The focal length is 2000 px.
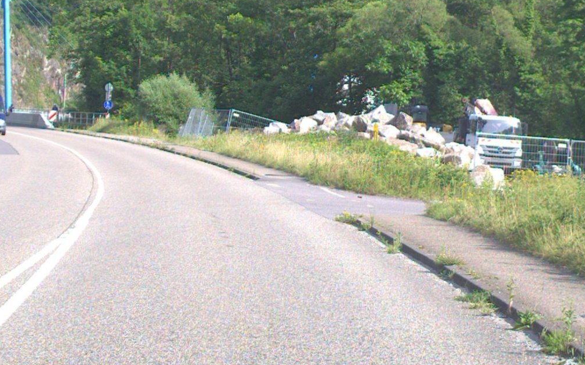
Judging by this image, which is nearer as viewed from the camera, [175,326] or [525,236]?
[175,326]

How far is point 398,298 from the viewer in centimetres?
1843

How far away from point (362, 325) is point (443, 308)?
1.57 metres

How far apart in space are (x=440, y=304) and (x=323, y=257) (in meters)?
6.22

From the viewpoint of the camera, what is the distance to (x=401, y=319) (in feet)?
53.9

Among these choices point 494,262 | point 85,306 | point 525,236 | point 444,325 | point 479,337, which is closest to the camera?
point 479,337

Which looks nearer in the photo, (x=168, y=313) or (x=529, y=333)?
(x=529, y=333)

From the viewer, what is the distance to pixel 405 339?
588 inches

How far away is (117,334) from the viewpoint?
14.9m

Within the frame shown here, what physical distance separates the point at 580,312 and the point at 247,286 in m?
4.16

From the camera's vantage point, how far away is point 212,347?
1419 centimetres

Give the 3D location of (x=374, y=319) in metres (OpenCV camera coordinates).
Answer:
(0.67, 1.12, 16.43)

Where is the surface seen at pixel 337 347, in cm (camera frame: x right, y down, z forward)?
(33, 118, 1436)

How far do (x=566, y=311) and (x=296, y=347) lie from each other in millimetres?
2946

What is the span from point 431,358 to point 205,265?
29.1ft

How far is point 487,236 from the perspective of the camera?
27102 mm

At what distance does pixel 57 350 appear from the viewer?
45.7 feet

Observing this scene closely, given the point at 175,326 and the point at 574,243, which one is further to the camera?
the point at 574,243

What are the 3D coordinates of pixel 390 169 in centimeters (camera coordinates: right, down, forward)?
(246, -32, 5028)

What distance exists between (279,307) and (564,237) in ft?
21.4

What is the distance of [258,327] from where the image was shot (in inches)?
610

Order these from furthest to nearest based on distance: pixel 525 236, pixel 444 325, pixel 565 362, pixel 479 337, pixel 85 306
pixel 525 236 > pixel 85 306 > pixel 444 325 > pixel 479 337 > pixel 565 362

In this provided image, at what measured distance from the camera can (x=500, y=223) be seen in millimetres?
27868
